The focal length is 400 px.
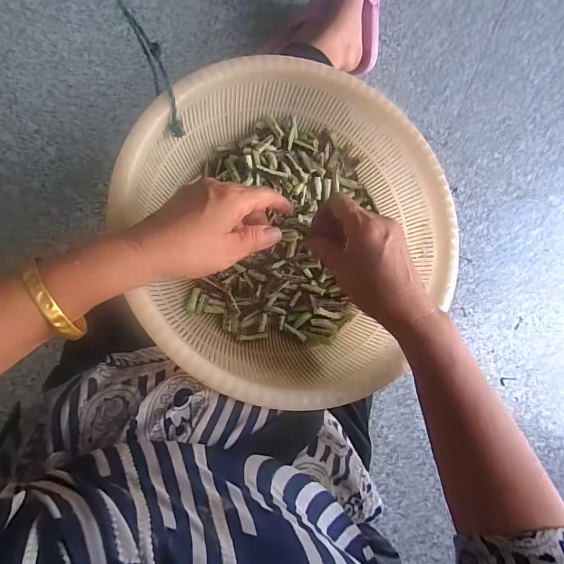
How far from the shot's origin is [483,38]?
84.9cm

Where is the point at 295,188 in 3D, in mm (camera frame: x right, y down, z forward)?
(13, -96, 400)

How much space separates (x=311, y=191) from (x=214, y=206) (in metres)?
0.178

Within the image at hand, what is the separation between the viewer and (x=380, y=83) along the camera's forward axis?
800mm

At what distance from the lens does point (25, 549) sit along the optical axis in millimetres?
157

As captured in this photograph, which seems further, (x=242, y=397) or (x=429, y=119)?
(x=429, y=119)

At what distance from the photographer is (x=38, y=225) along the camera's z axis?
64.4 cm

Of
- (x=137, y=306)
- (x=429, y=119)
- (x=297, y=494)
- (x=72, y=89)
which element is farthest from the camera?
(x=429, y=119)

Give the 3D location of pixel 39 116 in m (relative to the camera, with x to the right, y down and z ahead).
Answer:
(-0.430, -0.294, 0.663)

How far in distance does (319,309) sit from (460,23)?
31.25 inches

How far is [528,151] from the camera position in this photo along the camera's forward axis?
855 millimetres

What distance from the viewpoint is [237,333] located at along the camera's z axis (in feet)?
1.317

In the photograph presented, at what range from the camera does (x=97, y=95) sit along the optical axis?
687 mm

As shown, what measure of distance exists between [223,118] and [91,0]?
1.808ft

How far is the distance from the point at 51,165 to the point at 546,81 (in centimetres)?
102.5

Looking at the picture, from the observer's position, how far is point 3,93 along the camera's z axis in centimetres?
65.2

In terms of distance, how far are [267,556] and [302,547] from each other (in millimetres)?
21

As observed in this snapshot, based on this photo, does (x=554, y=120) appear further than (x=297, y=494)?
Yes

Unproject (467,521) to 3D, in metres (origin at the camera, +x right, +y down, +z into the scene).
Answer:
(0.127, 0.165, 0.291)

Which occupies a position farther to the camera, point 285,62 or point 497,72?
point 497,72

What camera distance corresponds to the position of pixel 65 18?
68.1cm

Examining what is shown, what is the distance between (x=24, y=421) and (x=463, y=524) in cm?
34.9

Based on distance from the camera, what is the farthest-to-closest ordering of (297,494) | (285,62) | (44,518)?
(285,62) > (297,494) > (44,518)
